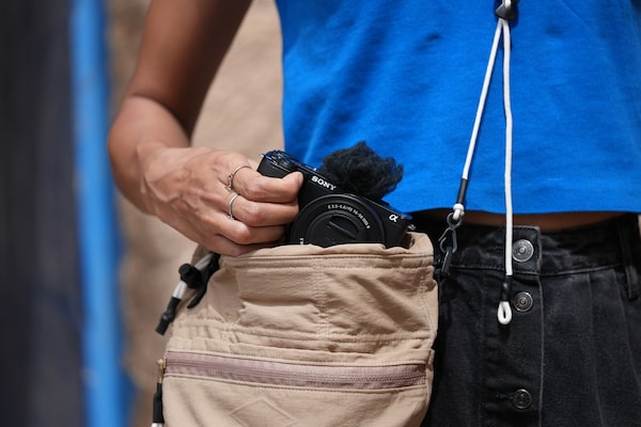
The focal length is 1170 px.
[INFO] point-to-point distance the metal carabiner at column 449, row 242–the camera lens at column 337, row 222: 88 millimeters
[INFO] object length the black fur windscreen: 55 millimeters
[INFO] length estimate for the camera lens: 61 millimeters
[INFO] the metal carabiner at column 449, row 242 max extent: 45 millimeters
